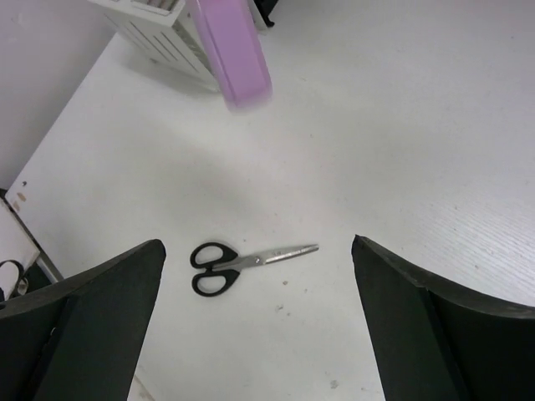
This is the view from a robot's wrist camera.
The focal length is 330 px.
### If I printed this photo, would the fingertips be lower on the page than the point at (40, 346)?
No.

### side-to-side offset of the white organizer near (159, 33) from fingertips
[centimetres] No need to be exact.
12 centimetres to the left, more or less.

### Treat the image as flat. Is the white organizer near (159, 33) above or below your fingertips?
In the image, the white organizer near (159, 33) is above the fingertips.

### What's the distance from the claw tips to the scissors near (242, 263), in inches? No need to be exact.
Around 9 inches, I'd say.

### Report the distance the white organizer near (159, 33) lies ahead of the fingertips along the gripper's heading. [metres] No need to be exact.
0.32 metres in the pointing direction.

